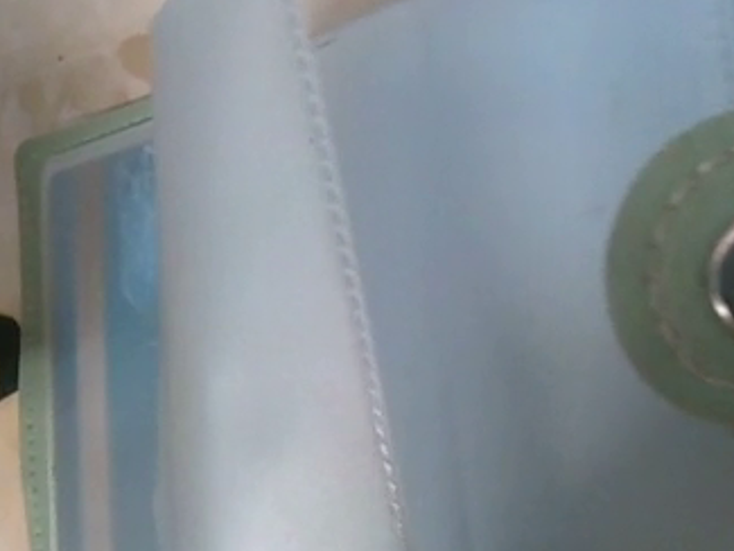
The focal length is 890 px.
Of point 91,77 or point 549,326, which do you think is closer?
point 549,326

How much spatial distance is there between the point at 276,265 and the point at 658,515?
0.055 metres

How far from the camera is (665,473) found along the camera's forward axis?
0.088 metres

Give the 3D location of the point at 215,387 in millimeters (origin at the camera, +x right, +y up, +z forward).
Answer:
(-20, -15, 120)

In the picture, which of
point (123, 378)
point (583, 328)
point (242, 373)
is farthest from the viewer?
point (123, 378)

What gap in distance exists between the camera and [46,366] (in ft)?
0.588

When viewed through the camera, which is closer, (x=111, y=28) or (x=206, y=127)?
(x=206, y=127)

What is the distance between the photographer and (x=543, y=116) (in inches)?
3.93

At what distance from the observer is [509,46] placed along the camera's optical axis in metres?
0.103

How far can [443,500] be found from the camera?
10.5 centimetres

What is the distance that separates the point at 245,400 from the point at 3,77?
116 mm

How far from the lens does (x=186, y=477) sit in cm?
12.5

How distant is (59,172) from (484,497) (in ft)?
0.379

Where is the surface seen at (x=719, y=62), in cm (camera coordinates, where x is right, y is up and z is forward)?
(3.6, 2.2, 9.1)

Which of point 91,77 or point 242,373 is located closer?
point 242,373

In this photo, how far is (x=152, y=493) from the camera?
15.5 cm

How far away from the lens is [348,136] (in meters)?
0.117

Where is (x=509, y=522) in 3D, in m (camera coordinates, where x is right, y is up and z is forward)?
(0.016, -0.028, 0.099)

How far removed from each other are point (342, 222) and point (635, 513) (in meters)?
0.050

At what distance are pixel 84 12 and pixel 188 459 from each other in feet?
0.315

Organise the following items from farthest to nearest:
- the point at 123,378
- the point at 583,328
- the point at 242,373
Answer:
the point at 123,378
the point at 242,373
the point at 583,328

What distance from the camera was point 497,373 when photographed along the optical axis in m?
0.101
